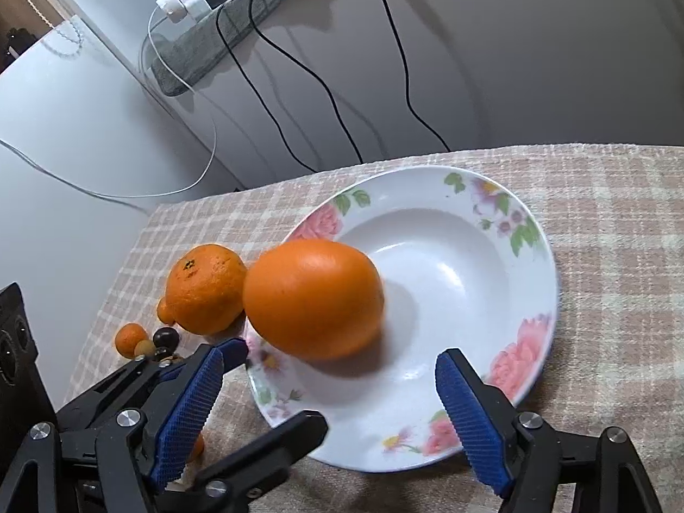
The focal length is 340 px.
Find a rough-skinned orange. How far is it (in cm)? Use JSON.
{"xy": [205, 287], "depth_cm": 23.2}
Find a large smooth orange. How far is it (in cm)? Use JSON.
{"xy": [314, 297], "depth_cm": 14.9}
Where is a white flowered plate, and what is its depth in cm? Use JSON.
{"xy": [487, 257], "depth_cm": 16.6}
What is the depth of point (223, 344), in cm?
17.9
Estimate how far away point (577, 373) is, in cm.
12.2
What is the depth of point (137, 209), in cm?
51.1
